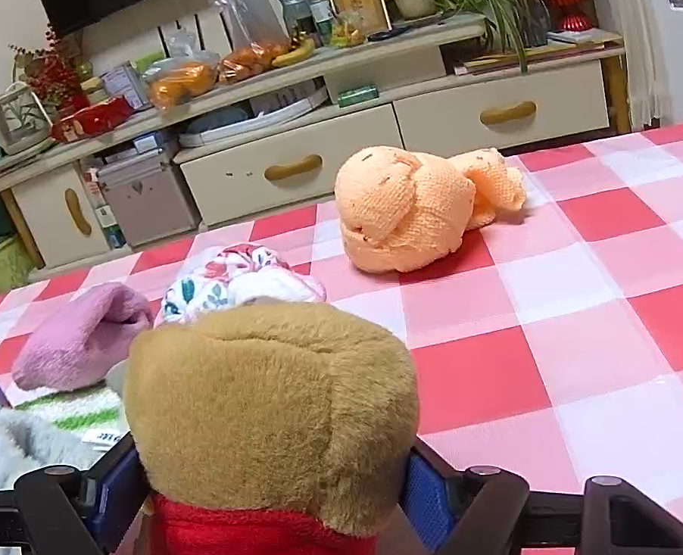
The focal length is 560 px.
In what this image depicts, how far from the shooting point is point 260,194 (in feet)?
4.440

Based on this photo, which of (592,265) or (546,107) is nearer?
(592,265)

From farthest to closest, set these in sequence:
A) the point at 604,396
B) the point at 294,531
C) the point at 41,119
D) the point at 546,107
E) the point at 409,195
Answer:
the point at 41,119 → the point at 546,107 → the point at 409,195 → the point at 604,396 → the point at 294,531

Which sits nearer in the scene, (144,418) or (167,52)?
(144,418)

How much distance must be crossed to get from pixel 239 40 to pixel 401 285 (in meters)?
1.180

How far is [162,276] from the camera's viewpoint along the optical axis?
0.398 m

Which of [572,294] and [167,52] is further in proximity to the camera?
[167,52]

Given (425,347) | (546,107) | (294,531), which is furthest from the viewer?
(546,107)

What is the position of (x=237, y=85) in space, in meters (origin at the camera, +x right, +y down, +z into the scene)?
(-0.235, -0.453, 1.259)

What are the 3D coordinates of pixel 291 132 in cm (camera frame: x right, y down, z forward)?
(-11.0, -33.6, 127.8)

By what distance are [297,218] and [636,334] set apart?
0.264 metres

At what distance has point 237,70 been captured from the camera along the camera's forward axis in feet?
4.105

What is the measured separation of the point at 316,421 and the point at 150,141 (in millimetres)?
1335

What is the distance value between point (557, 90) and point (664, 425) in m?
1.204

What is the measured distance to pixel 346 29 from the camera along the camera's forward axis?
1.223 m

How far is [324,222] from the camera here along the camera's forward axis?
394 mm

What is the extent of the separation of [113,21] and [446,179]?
1.487 metres

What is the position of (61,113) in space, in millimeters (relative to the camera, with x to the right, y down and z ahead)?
(-780, -477, 1421)

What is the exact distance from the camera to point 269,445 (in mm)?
104

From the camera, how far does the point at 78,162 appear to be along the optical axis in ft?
4.442

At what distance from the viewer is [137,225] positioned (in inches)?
55.29

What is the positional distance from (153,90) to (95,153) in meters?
0.258

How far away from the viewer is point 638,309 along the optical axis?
226 millimetres
